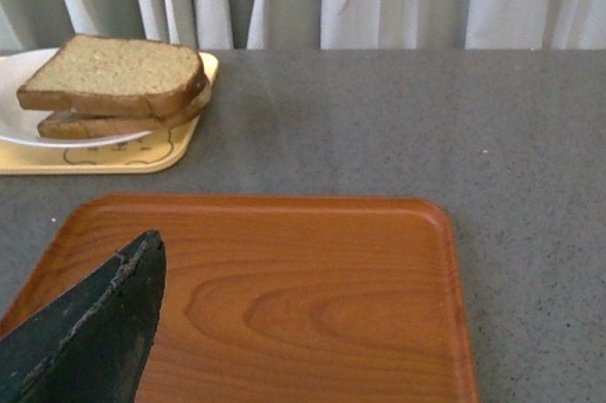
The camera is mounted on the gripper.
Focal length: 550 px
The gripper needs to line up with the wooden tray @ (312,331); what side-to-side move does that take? left 3.2 centimeters
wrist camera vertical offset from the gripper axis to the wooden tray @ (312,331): down 23.0 centimeters
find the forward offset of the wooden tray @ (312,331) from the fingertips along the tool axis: about 16.9 centimeters
